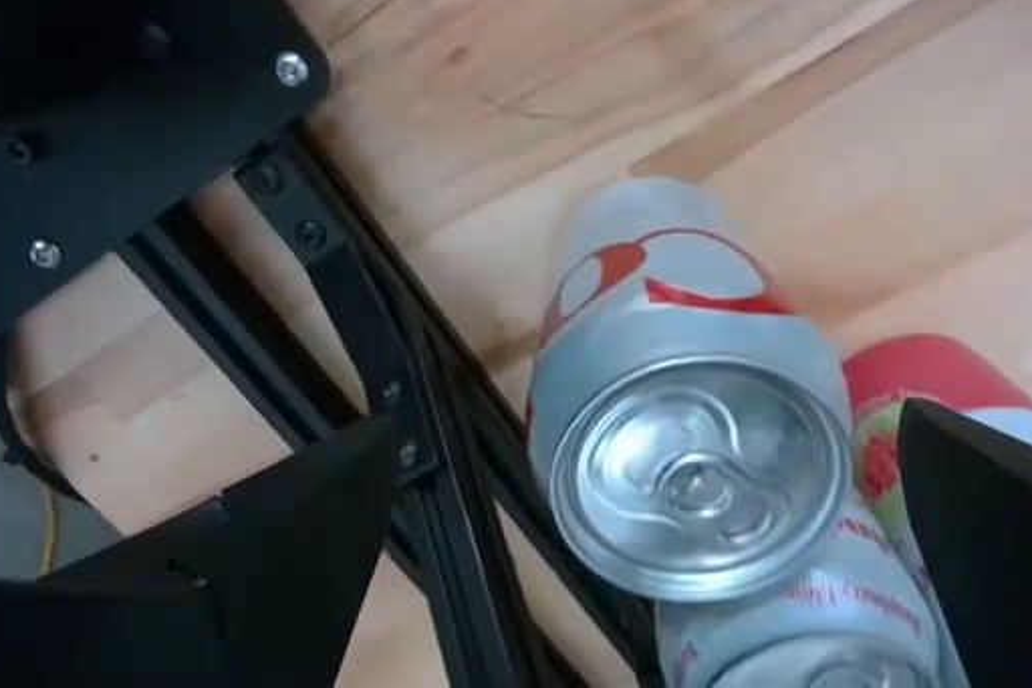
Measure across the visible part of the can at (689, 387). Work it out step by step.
Physical size ≈ 5.9 cm
Edge pixels: (530, 395), (844, 381)
Apparent size = sqrt((844 - 530)^2 + (395 - 381)^2) = 314 px
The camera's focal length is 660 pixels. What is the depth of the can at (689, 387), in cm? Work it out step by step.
Depth = focal length * physical size / apparent size = 660 * 5.9 / 314 = 12.4 cm
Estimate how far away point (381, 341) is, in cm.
20.6
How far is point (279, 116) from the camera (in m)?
0.189
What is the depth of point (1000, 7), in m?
0.191
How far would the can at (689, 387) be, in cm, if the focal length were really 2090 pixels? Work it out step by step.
Depth = focal length * physical size / apparent size = 2090 * 5.9 / 314 = 39.3 cm
